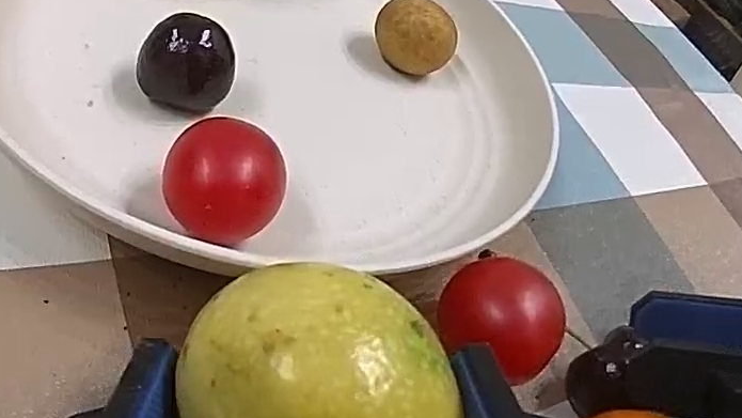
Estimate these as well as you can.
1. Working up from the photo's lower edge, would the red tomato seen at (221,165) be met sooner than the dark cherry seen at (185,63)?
yes
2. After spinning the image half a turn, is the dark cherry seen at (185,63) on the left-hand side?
no
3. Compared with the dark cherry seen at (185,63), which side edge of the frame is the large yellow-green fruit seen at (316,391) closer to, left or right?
right
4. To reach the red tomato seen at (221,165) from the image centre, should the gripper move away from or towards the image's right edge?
away from
